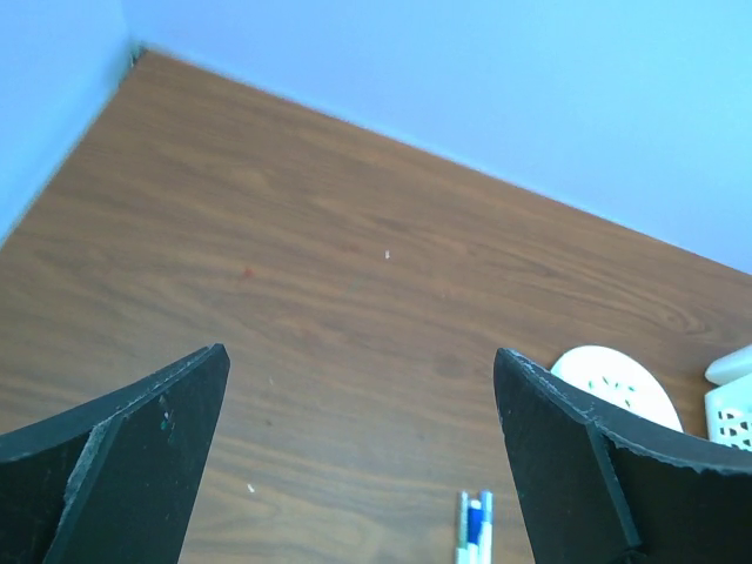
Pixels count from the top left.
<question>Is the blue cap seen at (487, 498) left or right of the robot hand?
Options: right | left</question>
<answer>right</answer>
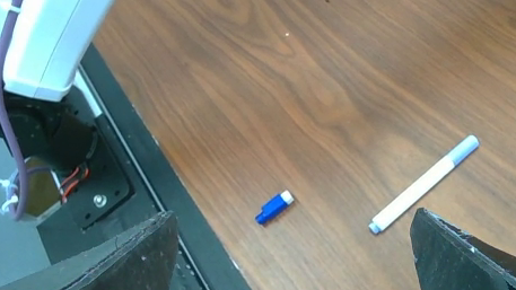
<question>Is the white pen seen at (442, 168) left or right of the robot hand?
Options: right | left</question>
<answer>right</answer>
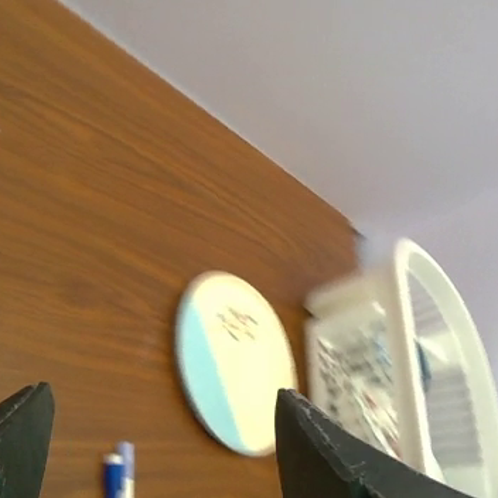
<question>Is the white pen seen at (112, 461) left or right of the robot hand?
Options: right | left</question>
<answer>left</answer>
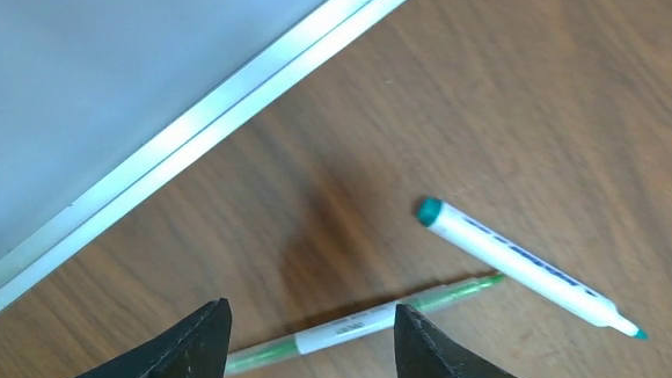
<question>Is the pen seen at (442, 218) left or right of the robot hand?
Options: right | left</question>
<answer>right</answer>
